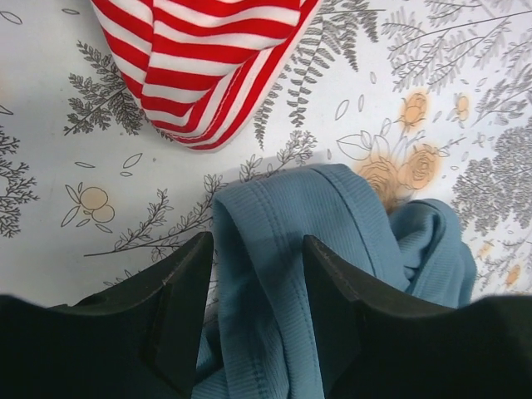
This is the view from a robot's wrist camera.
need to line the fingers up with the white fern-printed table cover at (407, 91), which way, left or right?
The white fern-printed table cover at (407, 91)? right.

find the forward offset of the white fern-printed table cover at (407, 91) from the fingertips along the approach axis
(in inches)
Estimated 3.6 in.

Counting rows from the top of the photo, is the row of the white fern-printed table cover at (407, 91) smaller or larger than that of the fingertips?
The row number is smaller for the white fern-printed table cover at (407, 91).

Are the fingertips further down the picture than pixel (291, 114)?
Yes.

